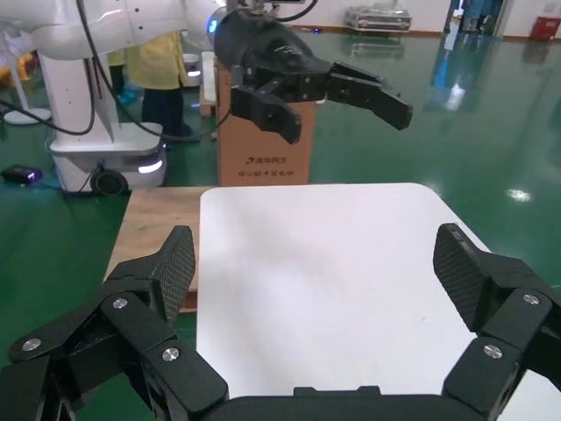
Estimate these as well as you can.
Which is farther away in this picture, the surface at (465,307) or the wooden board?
The wooden board
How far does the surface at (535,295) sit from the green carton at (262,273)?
Not visible
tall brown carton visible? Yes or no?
Yes
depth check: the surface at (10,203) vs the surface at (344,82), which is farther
The surface at (10,203)
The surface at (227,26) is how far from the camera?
45.8 cm
